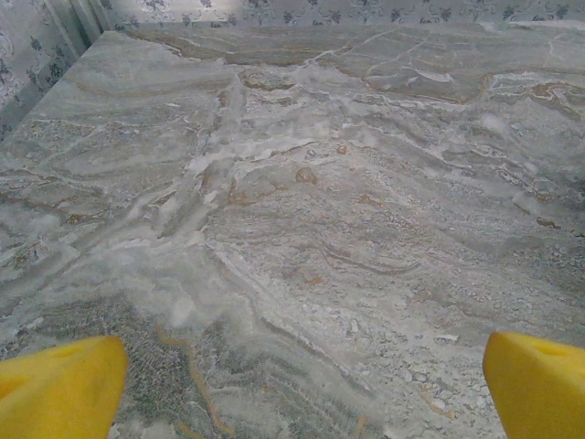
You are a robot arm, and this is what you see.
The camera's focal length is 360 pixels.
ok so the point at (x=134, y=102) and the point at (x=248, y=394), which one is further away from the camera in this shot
the point at (x=134, y=102)
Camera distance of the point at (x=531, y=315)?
about 163 millimetres
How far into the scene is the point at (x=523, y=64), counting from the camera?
about 299 millimetres
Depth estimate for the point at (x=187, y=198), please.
about 223 millimetres
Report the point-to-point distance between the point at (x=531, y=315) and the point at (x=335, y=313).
about 90 millimetres
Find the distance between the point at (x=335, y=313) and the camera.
about 170 millimetres
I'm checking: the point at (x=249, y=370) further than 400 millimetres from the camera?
no
